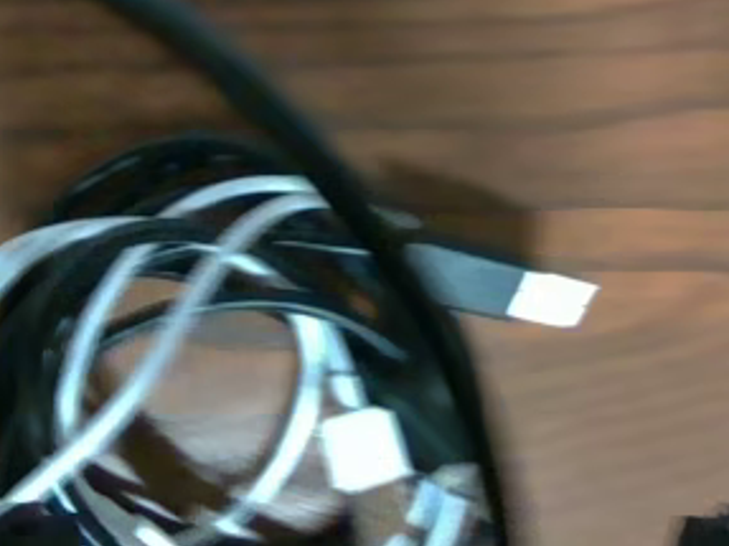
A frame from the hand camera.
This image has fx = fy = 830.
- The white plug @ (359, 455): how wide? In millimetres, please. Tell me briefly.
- About 15 mm, judging by the image.
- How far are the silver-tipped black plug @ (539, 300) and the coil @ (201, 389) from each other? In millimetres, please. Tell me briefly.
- The distance is about 78 mm.
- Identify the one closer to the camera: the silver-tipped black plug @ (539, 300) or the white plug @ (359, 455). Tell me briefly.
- I'd say the white plug.
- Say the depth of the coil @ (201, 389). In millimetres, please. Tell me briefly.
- The coil @ (201, 389) sits about 175 mm away.
